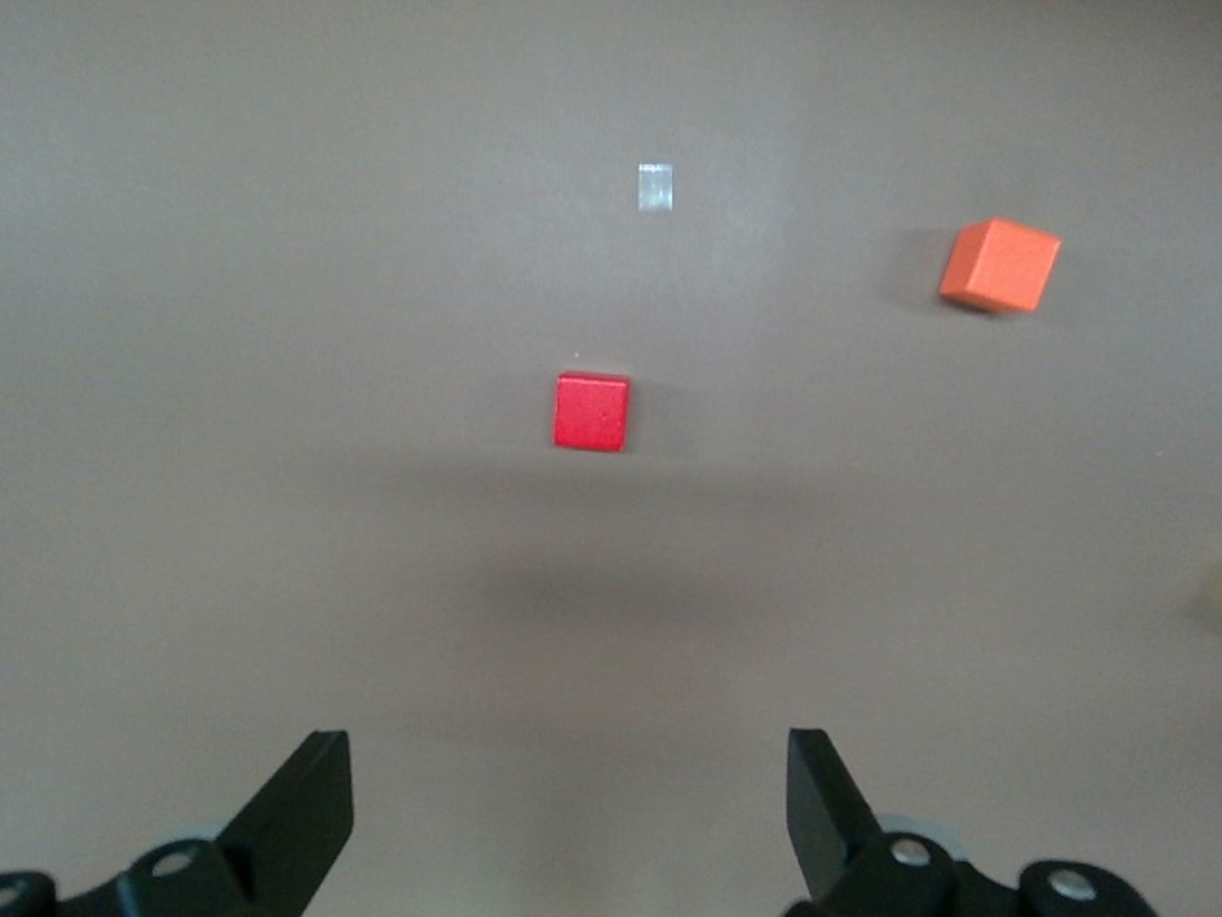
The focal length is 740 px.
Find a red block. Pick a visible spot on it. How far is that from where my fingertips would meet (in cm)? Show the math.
Where the fingertips would meet: at (570, 746), depth ≈ 16.4 cm
Red block: at (592, 402), depth ≈ 51.2 cm
Forward = object depth − fingertip depth = 51.2 − 16.4 = 34.8 cm
Right of the fingertips ≈ -0.6 cm
Down from the fingertips ≈ -10.7 cm
Distance = √(forward² + right² + down²) = √(34.8² + (-0.6)² + (-10.7)²) = 36.4 cm
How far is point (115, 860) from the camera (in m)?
0.642
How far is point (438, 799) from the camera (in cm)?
62.3
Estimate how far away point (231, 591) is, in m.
0.587
